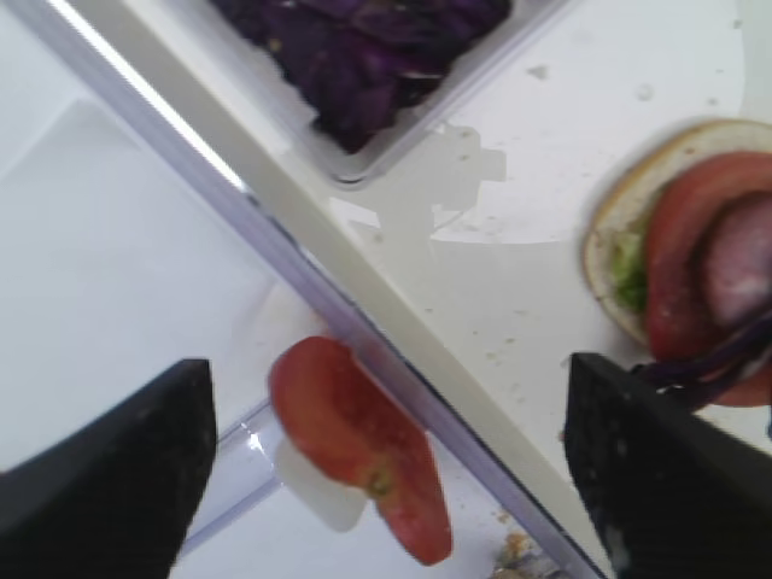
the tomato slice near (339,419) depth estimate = 8 inches
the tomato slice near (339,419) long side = 4 inches
